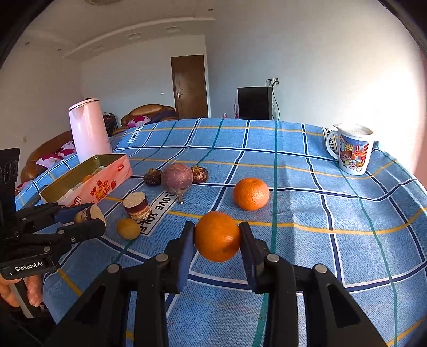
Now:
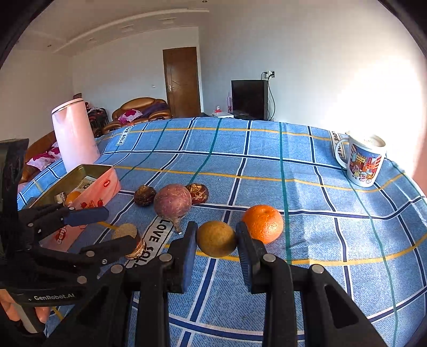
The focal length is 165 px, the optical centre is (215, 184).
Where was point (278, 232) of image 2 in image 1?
[264, 198]
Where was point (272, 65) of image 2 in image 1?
[275, 71]
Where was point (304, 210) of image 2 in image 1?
[291, 187]
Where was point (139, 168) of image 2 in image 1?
[149, 159]
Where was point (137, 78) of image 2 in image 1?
[145, 84]
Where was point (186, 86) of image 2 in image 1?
[194, 93]
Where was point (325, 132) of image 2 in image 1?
[318, 129]
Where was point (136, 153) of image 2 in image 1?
[146, 148]
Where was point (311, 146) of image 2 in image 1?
[304, 140]
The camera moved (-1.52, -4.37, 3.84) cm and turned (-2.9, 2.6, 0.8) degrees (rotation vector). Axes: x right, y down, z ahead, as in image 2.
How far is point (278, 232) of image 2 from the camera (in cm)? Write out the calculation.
In image 1: (264, 198)
Lens distortion: too large to triangulate
Depth ≈ 15.7 cm
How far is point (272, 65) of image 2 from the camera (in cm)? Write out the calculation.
In image 1: (275, 71)
Lens distortion: too large to triangulate
Depth ≈ 127.2 cm
